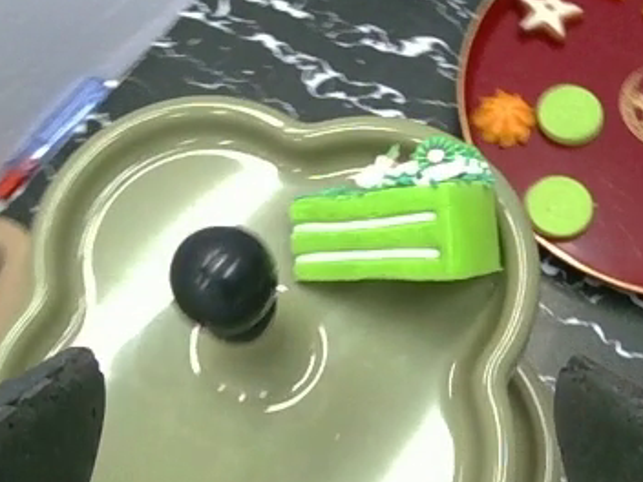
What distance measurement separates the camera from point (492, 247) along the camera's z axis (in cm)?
25.1

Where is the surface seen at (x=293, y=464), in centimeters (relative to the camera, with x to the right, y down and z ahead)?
(-0.9, 7.3, 25.5)

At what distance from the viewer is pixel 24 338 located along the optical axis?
273mm

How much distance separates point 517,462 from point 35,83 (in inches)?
18.70

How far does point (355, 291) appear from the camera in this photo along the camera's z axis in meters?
0.276

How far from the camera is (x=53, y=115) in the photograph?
2.007 feet

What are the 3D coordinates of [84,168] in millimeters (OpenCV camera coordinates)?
(-87, -26, 293)

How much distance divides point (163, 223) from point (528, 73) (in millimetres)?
374

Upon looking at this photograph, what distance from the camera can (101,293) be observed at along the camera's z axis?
11.15 inches

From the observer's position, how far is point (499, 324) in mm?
258

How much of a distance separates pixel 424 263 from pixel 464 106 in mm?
333

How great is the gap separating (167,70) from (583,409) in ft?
1.780

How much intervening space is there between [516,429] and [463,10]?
1.416 ft

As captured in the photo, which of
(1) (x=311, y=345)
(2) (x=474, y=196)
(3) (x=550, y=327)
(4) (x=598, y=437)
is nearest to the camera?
(4) (x=598, y=437)

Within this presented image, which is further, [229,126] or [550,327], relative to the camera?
[550,327]

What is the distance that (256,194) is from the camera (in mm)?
292

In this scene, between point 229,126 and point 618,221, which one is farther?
point 618,221

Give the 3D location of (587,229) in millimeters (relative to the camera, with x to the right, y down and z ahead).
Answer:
(179, -8, 527)

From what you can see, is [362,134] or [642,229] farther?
[642,229]

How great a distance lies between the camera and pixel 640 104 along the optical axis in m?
0.556

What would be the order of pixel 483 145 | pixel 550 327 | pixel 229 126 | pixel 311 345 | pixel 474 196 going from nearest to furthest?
pixel 474 196 → pixel 311 345 → pixel 229 126 → pixel 550 327 → pixel 483 145

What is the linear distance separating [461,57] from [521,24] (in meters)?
0.062

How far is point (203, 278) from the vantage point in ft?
0.663
